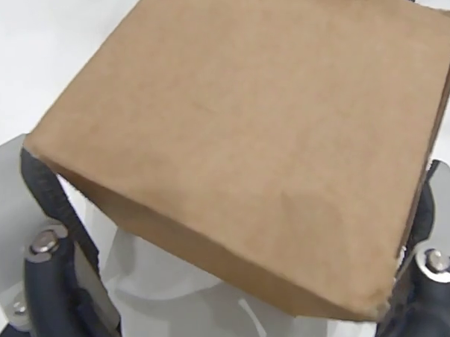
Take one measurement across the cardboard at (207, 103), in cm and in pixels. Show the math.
Actual size ≈ 8.5 cm
Opposite edges: (90, 60), (422, 182)
Size in pixels = sqrt((422 - 90)^2 + (182 - 60)^2) = 354 px
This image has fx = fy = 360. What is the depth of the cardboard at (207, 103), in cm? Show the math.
Depth = focal length * actual size / size in pixels = 360 * 8.5 / 354 = 8.6 cm
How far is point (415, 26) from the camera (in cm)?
10.1
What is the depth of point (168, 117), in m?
0.08
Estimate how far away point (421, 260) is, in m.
0.08
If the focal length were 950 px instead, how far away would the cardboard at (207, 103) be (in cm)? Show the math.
Depth = focal length * actual size / size in pixels = 950 * 8.5 / 354 = 22.8 cm
